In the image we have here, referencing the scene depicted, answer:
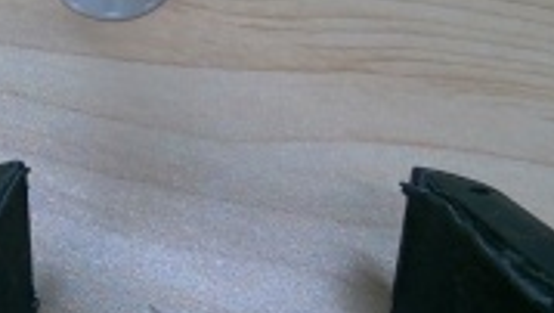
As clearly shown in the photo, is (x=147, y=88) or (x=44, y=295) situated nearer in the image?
(x=44, y=295)

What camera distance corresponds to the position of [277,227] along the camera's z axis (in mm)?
116

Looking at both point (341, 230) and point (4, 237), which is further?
point (341, 230)

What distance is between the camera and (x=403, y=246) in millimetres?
94

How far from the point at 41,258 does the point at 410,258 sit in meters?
0.057

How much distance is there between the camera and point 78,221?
0.110 meters

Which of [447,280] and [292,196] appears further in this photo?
[292,196]

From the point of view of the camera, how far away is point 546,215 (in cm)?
12.6

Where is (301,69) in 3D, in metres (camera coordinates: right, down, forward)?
(0.004, -0.017, 0.135)

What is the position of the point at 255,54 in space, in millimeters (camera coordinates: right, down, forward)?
(-5, -20, 136)

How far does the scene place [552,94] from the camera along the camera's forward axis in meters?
0.141

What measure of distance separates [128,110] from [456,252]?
66mm

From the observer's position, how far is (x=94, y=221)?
11.1 cm

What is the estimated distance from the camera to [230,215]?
0.380ft

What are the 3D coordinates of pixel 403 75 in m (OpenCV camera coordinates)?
(0.024, -0.015, 0.138)

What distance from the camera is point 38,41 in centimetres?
12.9

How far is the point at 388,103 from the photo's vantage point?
13.4 centimetres

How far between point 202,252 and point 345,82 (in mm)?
46

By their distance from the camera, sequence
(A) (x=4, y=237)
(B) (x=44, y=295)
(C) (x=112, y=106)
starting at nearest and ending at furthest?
(A) (x=4, y=237)
(B) (x=44, y=295)
(C) (x=112, y=106)

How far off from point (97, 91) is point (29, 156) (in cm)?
1.9

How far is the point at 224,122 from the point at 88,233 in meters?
0.033

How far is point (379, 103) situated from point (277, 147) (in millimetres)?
23

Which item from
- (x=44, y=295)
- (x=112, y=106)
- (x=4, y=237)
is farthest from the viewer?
(x=112, y=106)
